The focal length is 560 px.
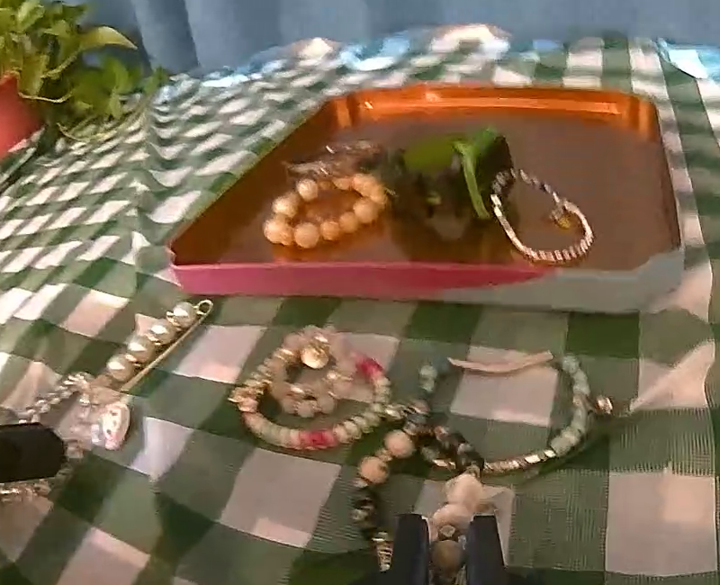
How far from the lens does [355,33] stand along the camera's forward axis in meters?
0.602

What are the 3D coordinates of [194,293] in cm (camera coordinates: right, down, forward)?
(-8.2, -0.1, 26.6)

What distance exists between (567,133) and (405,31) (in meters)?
0.339

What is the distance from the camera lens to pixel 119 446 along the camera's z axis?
19.4 cm

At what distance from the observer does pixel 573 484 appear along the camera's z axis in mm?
138

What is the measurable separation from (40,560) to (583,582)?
18.0 cm

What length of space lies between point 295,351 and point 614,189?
0.608 feet

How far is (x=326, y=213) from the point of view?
0.295m

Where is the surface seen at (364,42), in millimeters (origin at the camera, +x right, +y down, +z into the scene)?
(-4, -295, 607)

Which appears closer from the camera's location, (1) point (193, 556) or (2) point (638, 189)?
(1) point (193, 556)

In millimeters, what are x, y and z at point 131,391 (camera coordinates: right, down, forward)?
(-98, 38, 219)

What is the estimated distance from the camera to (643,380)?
0.523 feet

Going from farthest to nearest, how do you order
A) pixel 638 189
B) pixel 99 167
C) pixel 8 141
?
1. pixel 8 141
2. pixel 99 167
3. pixel 638 189

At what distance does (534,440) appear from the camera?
0.154 metres

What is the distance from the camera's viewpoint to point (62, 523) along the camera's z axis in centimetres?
17.1

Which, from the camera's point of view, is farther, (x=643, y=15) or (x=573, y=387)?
(x=643, y=15)

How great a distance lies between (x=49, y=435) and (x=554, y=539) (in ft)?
0.585

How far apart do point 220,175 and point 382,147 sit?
0.111 meters

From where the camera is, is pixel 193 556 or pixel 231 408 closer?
pixel 193 556

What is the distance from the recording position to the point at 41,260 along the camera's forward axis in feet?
1.224

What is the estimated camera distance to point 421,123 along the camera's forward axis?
0.395 meters

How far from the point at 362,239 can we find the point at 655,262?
13.8cm

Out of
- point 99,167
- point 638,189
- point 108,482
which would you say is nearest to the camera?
point 108,482
